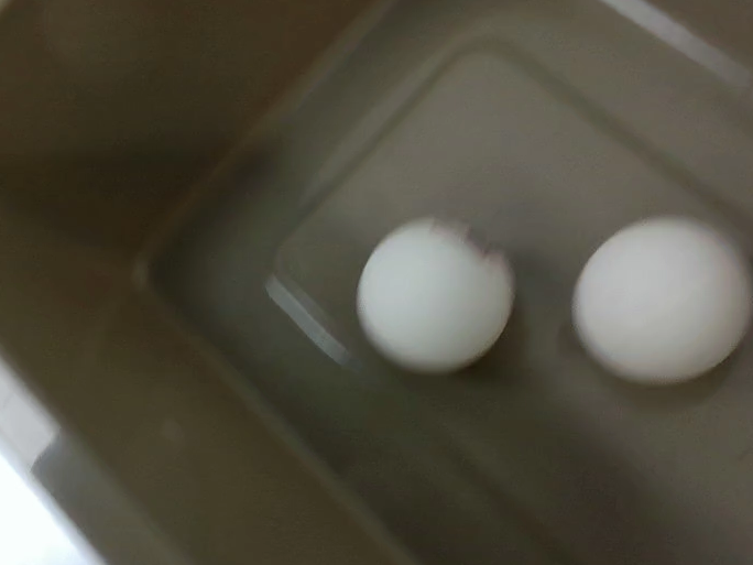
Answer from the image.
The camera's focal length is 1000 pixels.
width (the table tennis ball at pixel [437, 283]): 39 millimeters.
